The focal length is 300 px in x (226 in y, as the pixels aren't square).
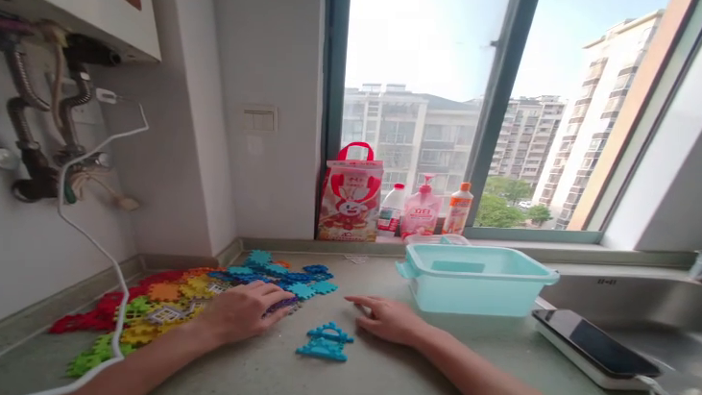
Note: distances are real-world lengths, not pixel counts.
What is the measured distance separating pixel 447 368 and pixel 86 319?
0.574 meters

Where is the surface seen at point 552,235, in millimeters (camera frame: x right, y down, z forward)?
(717, 184, 1070)

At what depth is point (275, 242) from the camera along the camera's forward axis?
2.741 feet

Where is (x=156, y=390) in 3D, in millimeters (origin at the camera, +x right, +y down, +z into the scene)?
(-234, 303, 296)

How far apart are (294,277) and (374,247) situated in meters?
0.282

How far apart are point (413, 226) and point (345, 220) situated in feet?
0.697

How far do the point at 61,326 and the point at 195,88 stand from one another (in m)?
0.589

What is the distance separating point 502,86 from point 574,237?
0.684m

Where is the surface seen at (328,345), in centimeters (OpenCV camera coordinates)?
(-3.0, 26.7, 36.7)

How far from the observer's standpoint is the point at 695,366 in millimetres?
623

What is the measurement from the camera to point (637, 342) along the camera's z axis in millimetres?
740

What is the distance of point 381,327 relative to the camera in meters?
0.410

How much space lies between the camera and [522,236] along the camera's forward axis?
1.089 m

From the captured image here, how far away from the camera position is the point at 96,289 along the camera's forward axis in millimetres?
519

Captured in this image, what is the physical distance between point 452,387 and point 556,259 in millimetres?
881

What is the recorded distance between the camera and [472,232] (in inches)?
45.23

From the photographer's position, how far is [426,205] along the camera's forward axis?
86.2 cm

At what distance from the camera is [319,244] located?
841 millimetres
